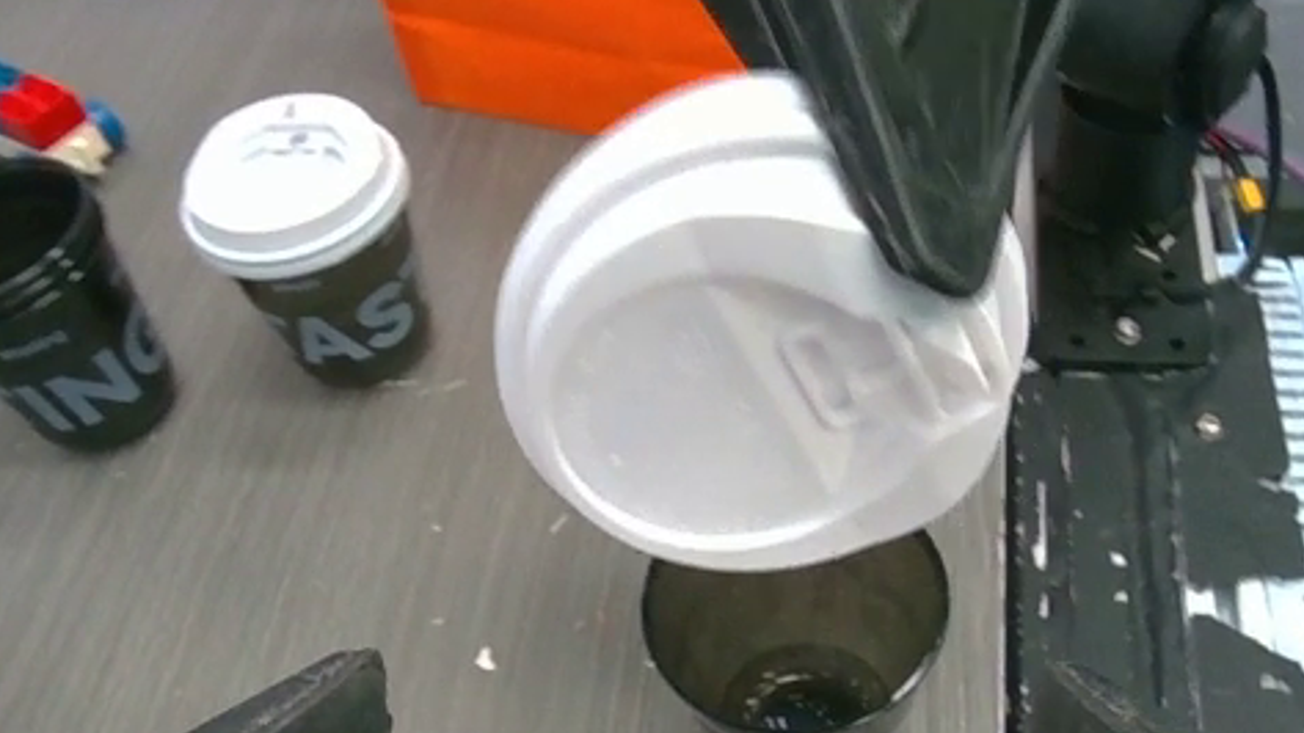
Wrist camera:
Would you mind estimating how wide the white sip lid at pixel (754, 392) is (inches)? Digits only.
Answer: 3.2
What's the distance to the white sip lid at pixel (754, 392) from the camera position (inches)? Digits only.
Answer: 7.3
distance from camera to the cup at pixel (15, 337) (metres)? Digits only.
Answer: 0.453
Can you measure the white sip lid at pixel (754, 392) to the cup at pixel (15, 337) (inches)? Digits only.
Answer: 15.3
